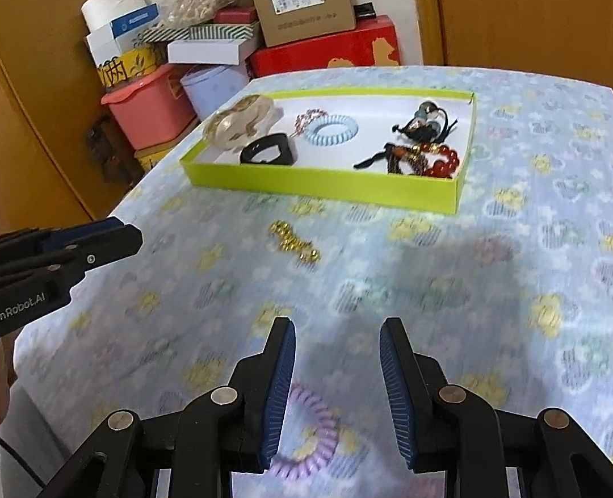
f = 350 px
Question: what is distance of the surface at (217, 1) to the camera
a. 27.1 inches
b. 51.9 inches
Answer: a.

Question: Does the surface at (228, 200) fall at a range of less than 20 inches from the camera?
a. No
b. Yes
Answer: b.

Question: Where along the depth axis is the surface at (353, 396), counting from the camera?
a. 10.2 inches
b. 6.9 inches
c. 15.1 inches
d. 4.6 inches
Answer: b.

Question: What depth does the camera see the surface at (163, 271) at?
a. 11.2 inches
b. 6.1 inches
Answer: a.

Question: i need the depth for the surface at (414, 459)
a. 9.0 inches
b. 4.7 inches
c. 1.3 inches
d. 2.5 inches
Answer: d.

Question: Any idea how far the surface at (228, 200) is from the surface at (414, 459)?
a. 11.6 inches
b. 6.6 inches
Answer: a.

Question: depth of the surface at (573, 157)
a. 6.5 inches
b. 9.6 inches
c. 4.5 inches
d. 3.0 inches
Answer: b.

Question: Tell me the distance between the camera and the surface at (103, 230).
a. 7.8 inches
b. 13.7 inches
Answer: a.

